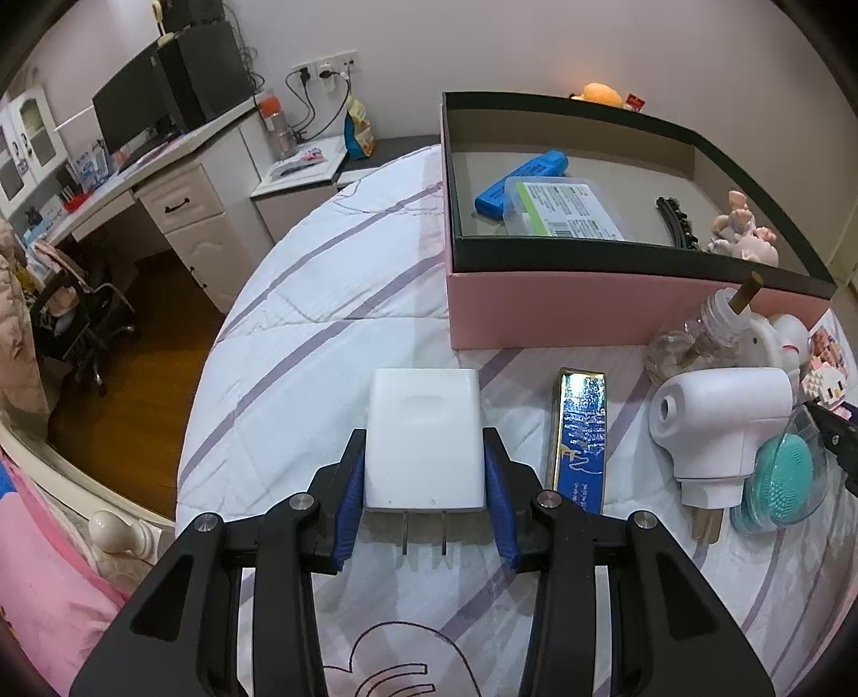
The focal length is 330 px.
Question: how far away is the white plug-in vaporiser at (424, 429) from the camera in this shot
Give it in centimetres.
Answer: 10.3 cm

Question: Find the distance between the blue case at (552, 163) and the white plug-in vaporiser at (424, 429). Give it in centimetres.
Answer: 21.4 cm

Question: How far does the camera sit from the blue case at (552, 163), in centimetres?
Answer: 20.1 cm

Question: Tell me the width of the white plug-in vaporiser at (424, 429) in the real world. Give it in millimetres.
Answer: 37 mm

